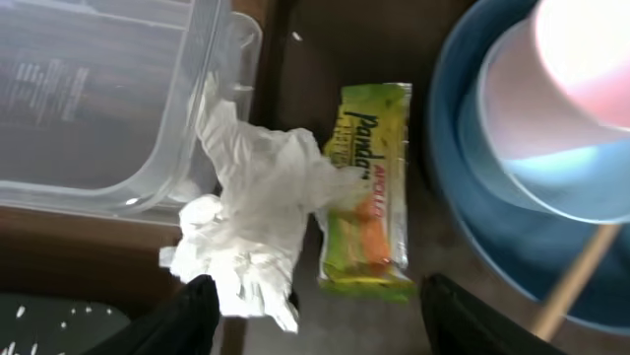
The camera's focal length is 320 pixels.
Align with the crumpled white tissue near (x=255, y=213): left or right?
left

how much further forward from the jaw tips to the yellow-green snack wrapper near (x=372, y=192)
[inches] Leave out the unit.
3.8

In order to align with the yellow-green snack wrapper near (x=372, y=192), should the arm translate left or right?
right

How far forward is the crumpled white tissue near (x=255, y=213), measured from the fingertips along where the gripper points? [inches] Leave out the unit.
2.7

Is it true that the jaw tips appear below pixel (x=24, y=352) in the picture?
no

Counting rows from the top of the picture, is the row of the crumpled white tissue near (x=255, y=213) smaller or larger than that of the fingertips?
smaller

